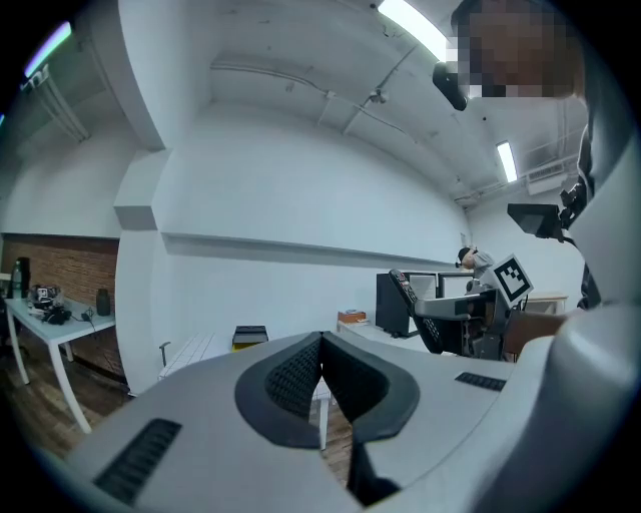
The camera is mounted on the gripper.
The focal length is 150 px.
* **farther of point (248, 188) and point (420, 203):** point (420, 203)
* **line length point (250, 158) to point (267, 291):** 122cm
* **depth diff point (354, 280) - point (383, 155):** -33cm
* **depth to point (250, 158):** 118cm
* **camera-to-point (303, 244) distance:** 130cm
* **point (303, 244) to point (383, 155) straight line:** 189cm
